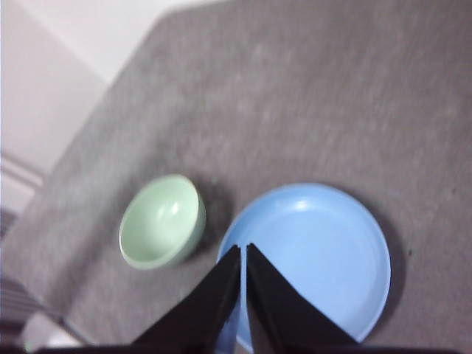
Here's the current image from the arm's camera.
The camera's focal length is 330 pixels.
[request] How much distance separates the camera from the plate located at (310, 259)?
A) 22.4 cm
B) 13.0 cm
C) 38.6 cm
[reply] C)
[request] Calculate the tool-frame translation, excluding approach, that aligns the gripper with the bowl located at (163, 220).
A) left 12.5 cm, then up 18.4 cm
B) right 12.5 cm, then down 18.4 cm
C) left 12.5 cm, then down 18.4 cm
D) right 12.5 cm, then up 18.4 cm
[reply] C)
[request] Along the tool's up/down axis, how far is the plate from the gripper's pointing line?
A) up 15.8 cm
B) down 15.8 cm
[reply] B)
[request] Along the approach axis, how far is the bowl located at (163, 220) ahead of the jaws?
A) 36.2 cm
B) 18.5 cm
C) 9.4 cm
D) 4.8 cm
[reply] A)
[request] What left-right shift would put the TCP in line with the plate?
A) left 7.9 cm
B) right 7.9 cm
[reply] B)
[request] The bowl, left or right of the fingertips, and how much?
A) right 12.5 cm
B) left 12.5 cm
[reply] B)
